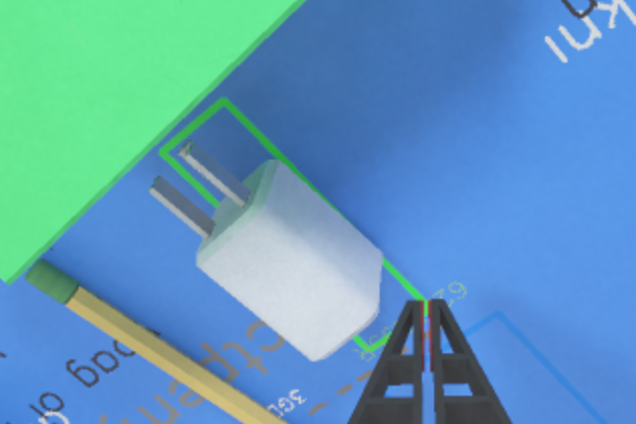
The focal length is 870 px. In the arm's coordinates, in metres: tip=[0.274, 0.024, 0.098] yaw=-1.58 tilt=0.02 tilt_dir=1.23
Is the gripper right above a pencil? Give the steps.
Pencil: at (184, 368)
Going straight down, the gripper lands at: (425, 230)
Gap right in the picture ≈ -0.068 m
Gap up in the picture ≈ -0.041 m
Picture right, in the arm's axes = (cos(yaw), sin(yaw)) = (cos(-1.58), sin(-1.58)) = (-0.009, -1.000)
Picture up, in the arm's axes = (-sin(yaw), cos(yaw)) = (1.000, -0.009)
Move = gap right × picture right + gap up × picture up = -0.068 × (-0.009, -1.000) + (-0.041) × (1.000, -0.009) = (-0.040, 0.068) m
Target = tip + move = (0.274, 0.024) + (-0.040, 0.068) = (0.234, 0.092) m
Length of the move = √((-0.040)² + 0.068²) = 0.079 m
Lined up (within 0.02 m)? 0.079 ≥ 0.02, so no
